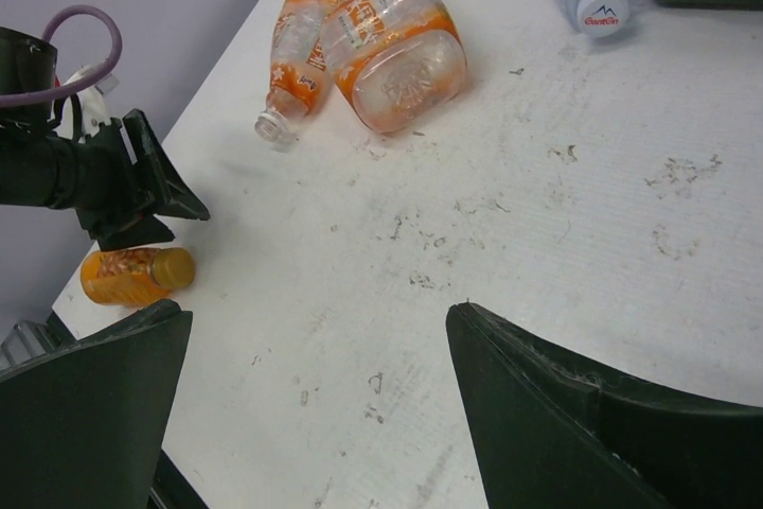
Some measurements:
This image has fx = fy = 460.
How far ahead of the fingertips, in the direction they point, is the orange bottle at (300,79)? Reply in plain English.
14.0 inches forward.

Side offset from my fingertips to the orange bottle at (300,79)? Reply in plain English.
That's 0.9 inches to the left.

